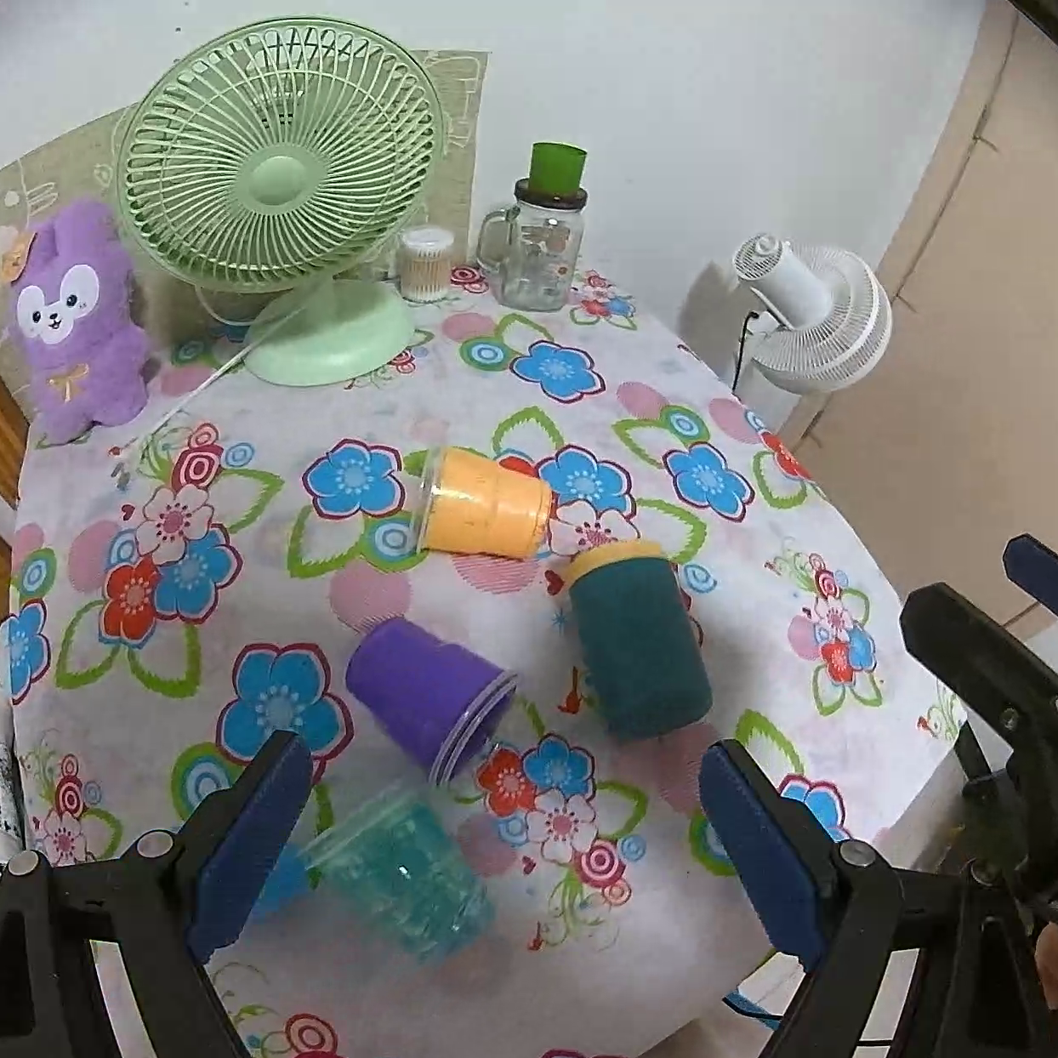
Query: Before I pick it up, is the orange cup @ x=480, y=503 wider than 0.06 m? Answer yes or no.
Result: Yes.
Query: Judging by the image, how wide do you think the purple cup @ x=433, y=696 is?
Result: 0.058 m.
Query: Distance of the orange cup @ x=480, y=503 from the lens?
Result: 0.301 m.
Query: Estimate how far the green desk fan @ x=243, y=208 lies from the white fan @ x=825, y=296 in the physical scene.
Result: 0.794 m.
